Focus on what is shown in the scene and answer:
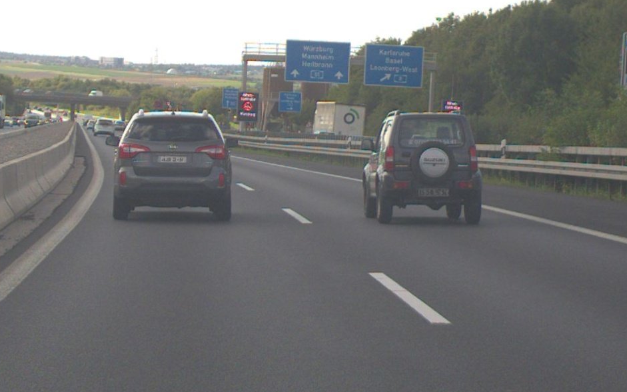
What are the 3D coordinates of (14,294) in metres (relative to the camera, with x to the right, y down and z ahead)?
(-2.63, 0.86, 20.09)

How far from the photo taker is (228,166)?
111ft

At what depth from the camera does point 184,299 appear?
1960 cm

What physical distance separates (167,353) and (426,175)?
746 inches

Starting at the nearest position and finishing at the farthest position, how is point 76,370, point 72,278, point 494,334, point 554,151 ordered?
point 76,370 → point 494,334 → point 72,278 → point 554,151

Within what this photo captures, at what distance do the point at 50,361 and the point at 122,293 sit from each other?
19.4 feet

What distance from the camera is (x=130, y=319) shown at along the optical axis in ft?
58.1

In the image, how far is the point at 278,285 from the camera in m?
21.6

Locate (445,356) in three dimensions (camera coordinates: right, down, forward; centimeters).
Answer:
(87, 104, 1501)

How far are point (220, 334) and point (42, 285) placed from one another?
502 cm

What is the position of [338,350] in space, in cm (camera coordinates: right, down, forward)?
(17, 103, 1545)

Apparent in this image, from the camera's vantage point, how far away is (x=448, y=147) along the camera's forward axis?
1329 inches

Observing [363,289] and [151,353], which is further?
[363,289]

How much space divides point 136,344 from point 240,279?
6707 mm

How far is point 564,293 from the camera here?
67.8 feet

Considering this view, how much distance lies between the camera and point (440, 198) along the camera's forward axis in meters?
34.0

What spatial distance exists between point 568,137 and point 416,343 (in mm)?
44515

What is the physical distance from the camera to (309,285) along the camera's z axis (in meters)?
21.6

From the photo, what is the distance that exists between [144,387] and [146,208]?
20818mm

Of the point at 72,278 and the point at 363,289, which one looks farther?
the point at 72,278

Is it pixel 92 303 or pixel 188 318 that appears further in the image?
pixel 92 303

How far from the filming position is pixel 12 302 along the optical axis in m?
19.2

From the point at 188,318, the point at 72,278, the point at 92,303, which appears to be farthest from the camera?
the point at 72,278
